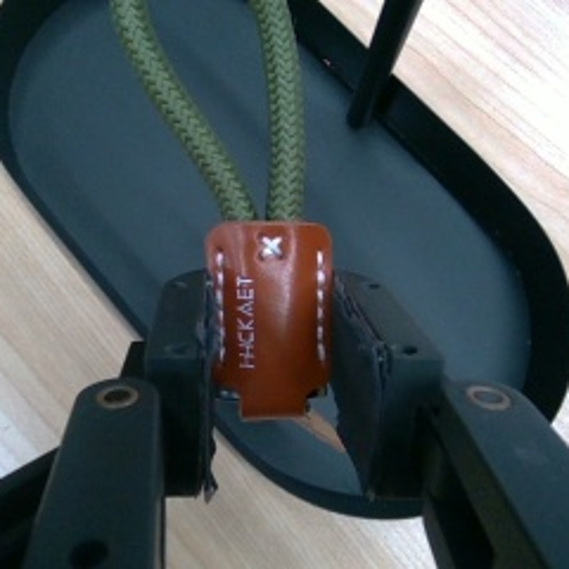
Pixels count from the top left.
1. Give me the width of the brown leather tag at <266, 299>, please.
0.7 inches
2. Tell me which of the brown leather tag at <266, 299> and the black oval tray at <84, 167> is more distant from the lens.
the black oval tray
3. Check the length of the brown leather tag at <266, 299>.
1.3 inches
4. Quick check: how far is the brown leather tag at <266, 299> from the black oval tray at <84, 167>?
7.5 inches
